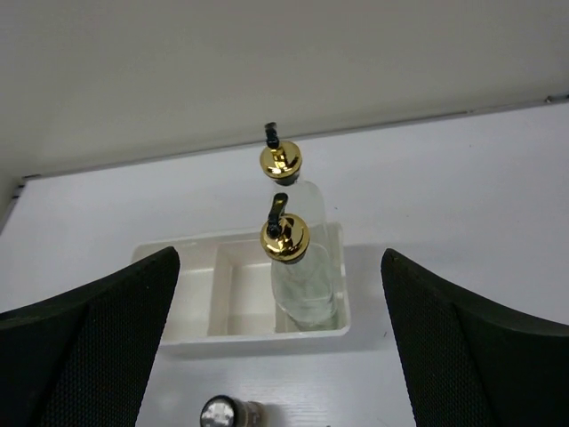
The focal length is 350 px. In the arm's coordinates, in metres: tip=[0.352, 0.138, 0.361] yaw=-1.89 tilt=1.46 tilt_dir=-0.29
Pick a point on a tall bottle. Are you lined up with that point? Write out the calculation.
Tall bottle: pixel (281, 240)
Going straight down, the gripper lands at: (362, 376)
Gap right in the picture ~ -0.025 m
Gap up in the picture ~ 0.054 m
Picture right, in the arm's axes = (cos(yaw), sin(yaw)) = (cos(-1.89), sin(-1.89)) = (-0.314, -0.949)
Picture up, in the arm's axes = (-sin(yaw), cos(yaw)) = (0.949, -0.314)
Move = gap right * picture right + gap up * picture up = -0.025 * (-0.314, -0.949) + 0.054 * (0.949, -0.314) = (0.059, 0.007) m
New position = tip + move = (0.352, 0.138) + (0.059, 0.007) = (0.411, 0.145) m
Distance to move = sqrt(0.059**2 + 0.007**2) = 0.059 m
Lined up (within 0.02 m)? 0.059 >= 0.02, so no
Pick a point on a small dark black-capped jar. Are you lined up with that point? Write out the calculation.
Small dark black-capped jar: pixel (224, 411)
Going straight down, the gripper lands at: (362, 376)
Gap right in the picture ~ -0.129 m
Gap up in the picture ~ -0.043 m
Picture right, in the arm's axes = (cos(yaw), sin(yaw)) = (cos(-1.89), sin(-1.89)) = (-0.314, -0.949)
Picture up, in the arm's axes = (-sin(yaw), cos(yaw)) = (0.949, -0.314)
Move = gap right * picture right + gap up * picture up = -0.129 * (-0.314, -0.949) + (-0.043) * (0.949, -0.314) = (0.000, 0.136) m
New position = tip + move = (0.352, 0.138) + (0.000, 0.136) = (0.352, 0.274) m
Distance to move = sqrt(0.000**2 + 0.136**2) = 0.136 m
Lined up (within 0.02 m)? 0.136 >= 0.02, so no
